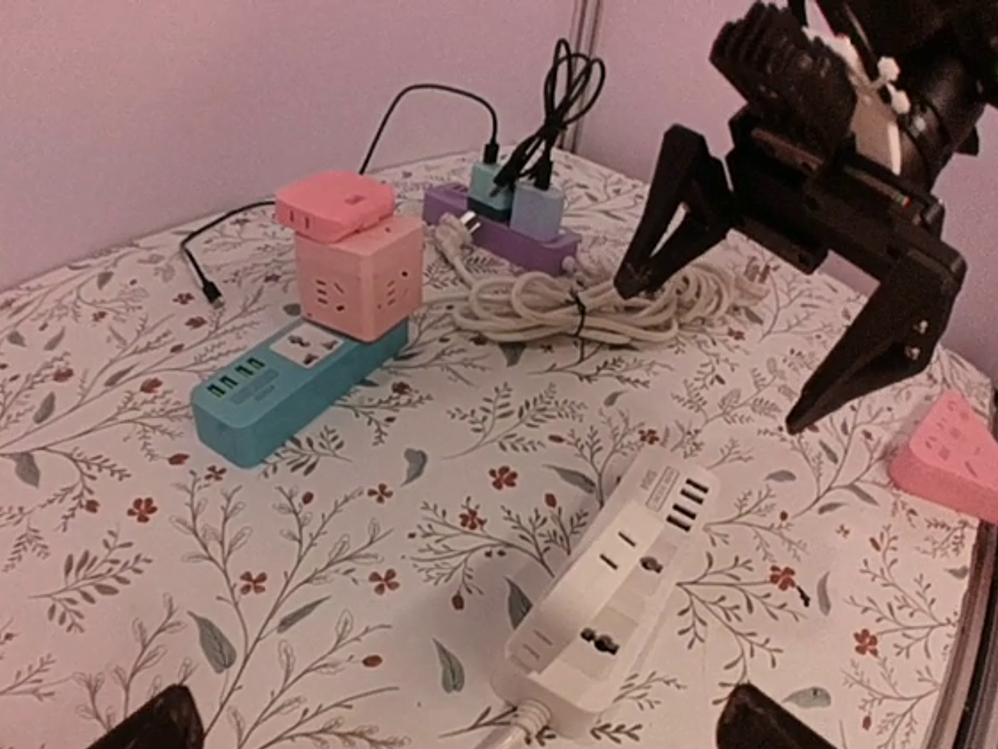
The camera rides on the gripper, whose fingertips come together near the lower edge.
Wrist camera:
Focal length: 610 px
Prompt: Would the gripper have to move left or right to meet the pink triangle?
A) right
B) left
Response: A

Prompt: Operator check: the white plug near (x=616, y=621) left or right of TCP?
A) left
B) right
Response: B

Prompt: Are my finger tips less than 0.2 m off from the pink cube near (x=360, y=283)?
A) Yes
B) No
Response: B

Prompt: Please estimate how far the white plug near (x=616, y=621) lies ahead of the gripper tips along its pointing axis.
A) 0.509 m
B) 0.119 m
C) 0.246 m
Response: B

Prompt: depth of the pink triangle
A) 0.158 m
B) 0.339 m
Response: B

